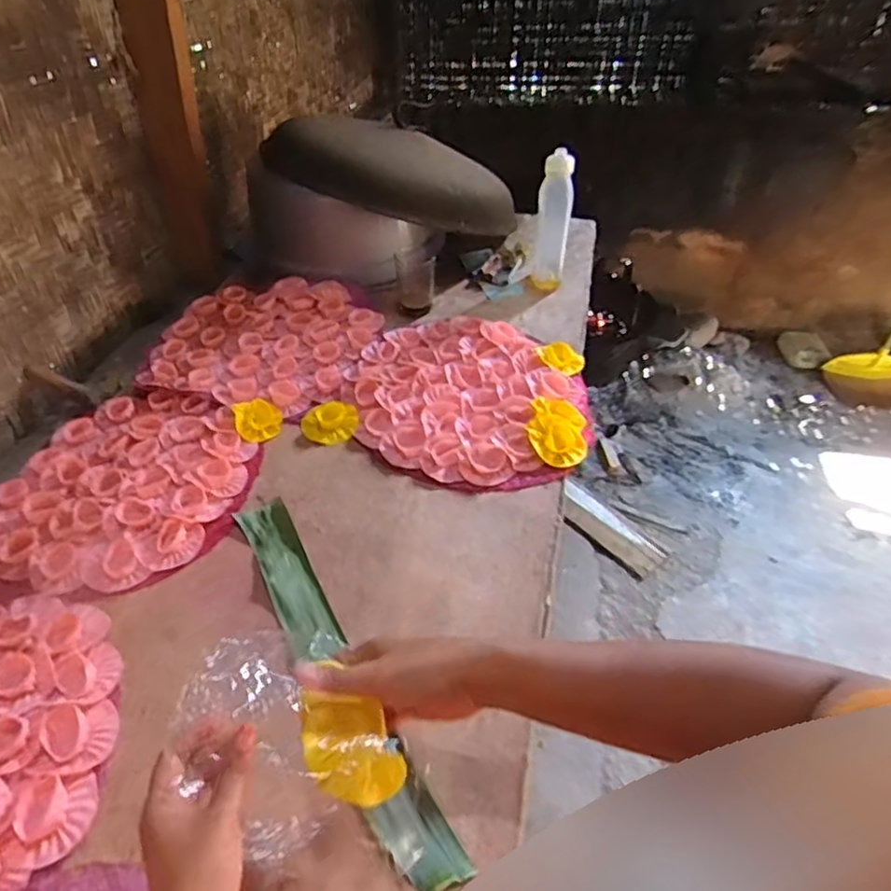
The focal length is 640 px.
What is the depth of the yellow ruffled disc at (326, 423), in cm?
87.0
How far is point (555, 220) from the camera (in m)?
1.025
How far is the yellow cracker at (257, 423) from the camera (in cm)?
87.1
